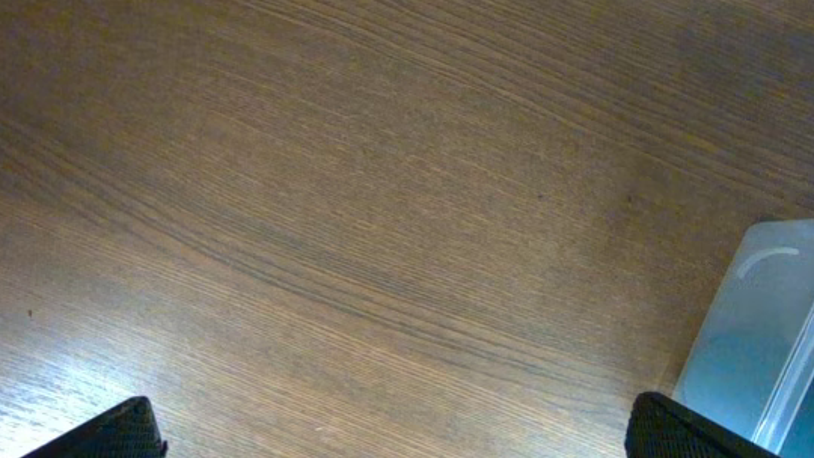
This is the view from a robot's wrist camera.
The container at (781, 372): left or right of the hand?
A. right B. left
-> A
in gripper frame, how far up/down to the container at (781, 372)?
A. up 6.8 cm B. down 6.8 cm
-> B
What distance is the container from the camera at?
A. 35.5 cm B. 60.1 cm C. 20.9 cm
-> C
